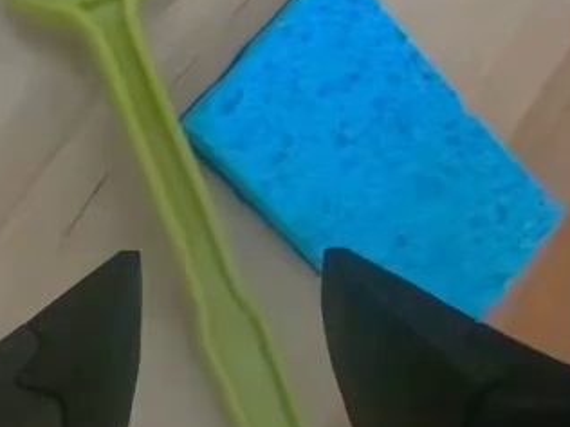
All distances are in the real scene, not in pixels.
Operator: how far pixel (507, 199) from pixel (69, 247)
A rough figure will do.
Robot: 0.13 m
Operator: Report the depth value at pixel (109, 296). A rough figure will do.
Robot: 0.08 m
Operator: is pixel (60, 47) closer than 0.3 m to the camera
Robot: Yep
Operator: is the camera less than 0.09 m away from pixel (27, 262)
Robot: Nope
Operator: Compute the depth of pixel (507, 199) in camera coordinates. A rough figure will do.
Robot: 0.18 m
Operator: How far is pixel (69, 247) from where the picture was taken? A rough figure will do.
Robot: 0.15 m
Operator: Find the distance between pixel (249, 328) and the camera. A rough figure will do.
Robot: 0.16 m
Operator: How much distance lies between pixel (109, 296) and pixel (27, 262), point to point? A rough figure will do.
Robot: 0.08 m
